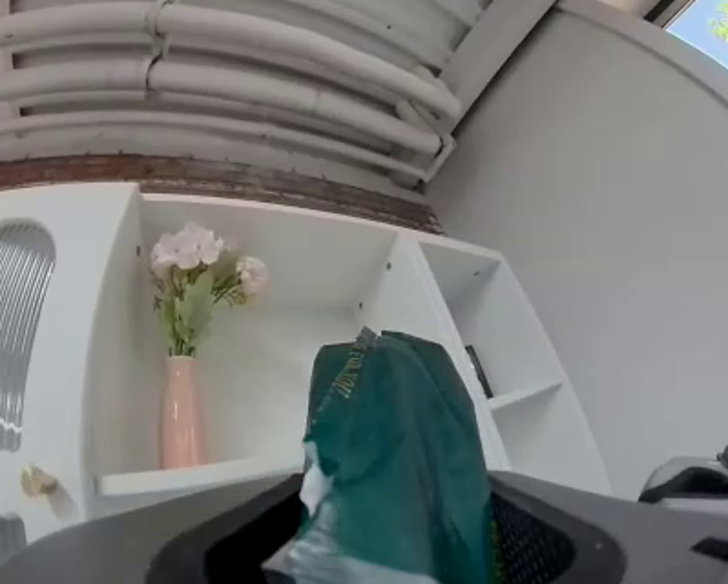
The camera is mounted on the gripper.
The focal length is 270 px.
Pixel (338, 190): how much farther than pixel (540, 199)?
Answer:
Approximately 261 mm.
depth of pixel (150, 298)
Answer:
Depth: 322 mm.
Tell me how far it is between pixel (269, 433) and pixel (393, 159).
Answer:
Best guess: 1065 mm.
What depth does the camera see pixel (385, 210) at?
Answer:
About 1156 mm.
